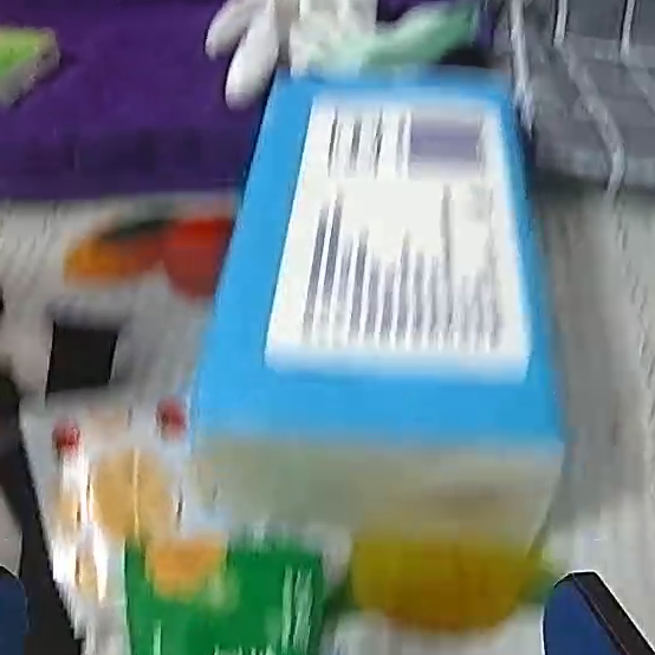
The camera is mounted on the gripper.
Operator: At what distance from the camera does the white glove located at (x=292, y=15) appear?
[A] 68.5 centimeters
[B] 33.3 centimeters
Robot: B
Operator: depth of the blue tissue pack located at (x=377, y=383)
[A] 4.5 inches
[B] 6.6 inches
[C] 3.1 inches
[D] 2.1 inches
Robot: B
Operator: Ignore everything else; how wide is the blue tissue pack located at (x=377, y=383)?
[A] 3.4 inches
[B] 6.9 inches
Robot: A
